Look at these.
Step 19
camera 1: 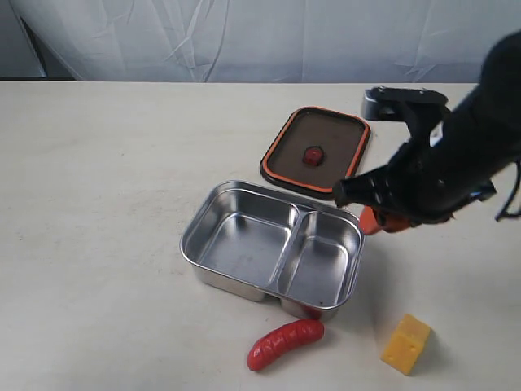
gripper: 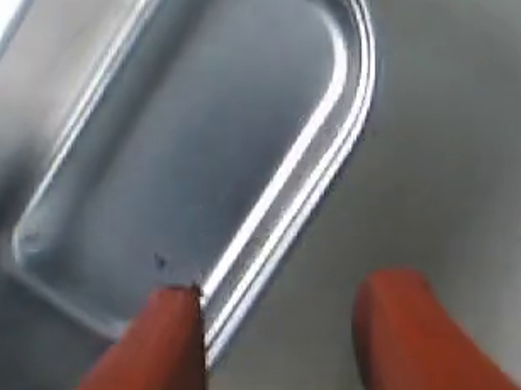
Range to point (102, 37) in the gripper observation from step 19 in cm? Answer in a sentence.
The scene depth at point (102, 37) in the gripper observation from step 19 is 24.7 cm.

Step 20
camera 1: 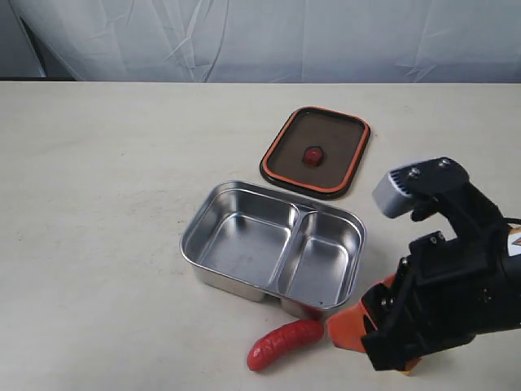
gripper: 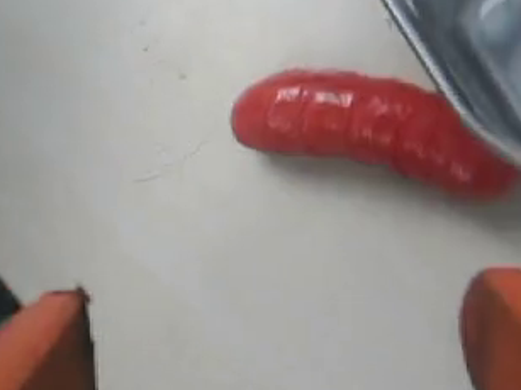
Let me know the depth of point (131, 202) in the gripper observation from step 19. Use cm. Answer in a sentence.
Looking through the camera, point (131, 202) in the gripper observation from step 19 is about 25.6 cm away.

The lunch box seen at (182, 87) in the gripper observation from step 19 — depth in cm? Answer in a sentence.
The lunch box seen at (182, 87) in the gripper observation from step 19 sits 24.7 cm from the camera.

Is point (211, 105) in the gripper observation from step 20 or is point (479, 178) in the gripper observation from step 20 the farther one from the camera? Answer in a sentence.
Of point (211, 105) in the gripper observation from step 20 and point (479, 178) in the gripper observation from step 20, the more distant from the viewpoint is point (211, 105) in the gripper observation from step 20.

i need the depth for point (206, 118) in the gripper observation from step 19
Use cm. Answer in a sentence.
The distance between the lens and point (206, 118) in the gripper observation from step 19 is 24.7 cm.

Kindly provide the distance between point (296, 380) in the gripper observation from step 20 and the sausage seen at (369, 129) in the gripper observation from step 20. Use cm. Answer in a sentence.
The direct distance between point (296, 380) in the gripper observation from step 20 and the sausage seen at (369, 129) in the gripper observation from step 20 works out to 8.7 cm.

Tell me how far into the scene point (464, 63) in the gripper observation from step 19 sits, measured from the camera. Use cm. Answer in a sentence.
Point (464, 63) in the gripper observation from step 19 lies at roughly 22.8 cm from the camera.

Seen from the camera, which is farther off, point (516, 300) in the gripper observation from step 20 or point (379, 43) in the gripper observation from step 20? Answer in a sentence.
Between point (516, 300) in the gripper observation from step 20 and point (379, 43) in the gripper observation from step 20, the greater distance from the camera belongs to point (379, 43) in the gripper observation from step 20.

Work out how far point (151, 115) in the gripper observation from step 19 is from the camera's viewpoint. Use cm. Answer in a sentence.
The range from the camera to point (151, 115) in the gripper observation from step 19 is 25.0 cm.

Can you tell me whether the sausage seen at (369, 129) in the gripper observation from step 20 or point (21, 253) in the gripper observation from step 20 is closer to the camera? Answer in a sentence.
Out of the sausage seen at (369, 129) in the gripper observation from step 20 and point (21, 253) in the gripper observation from step 20, closest to the camera is the sausage seen at (369, 129) in the gripper observation from step 20.

